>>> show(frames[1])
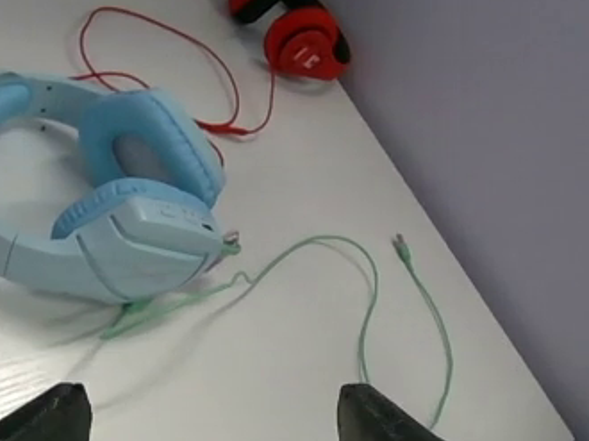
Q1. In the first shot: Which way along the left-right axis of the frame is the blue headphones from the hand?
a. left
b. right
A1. a

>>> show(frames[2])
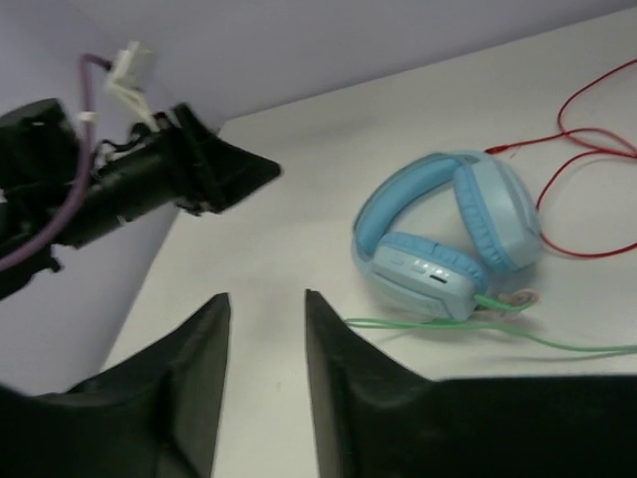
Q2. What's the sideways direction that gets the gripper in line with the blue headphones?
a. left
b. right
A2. b

